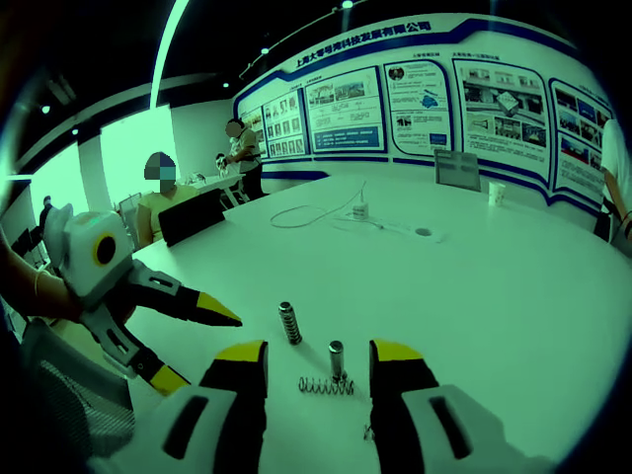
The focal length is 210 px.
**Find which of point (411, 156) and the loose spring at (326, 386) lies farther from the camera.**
point (411, 156)

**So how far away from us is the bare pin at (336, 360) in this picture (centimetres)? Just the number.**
15.1

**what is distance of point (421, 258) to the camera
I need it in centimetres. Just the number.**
34.3

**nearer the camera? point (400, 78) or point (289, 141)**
point (400, 78)

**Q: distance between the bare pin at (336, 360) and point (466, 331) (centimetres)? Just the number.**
16.8

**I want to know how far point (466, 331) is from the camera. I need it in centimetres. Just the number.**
18.9

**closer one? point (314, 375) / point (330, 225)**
point (314, 375)

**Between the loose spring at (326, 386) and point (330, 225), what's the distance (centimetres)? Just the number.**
39.8

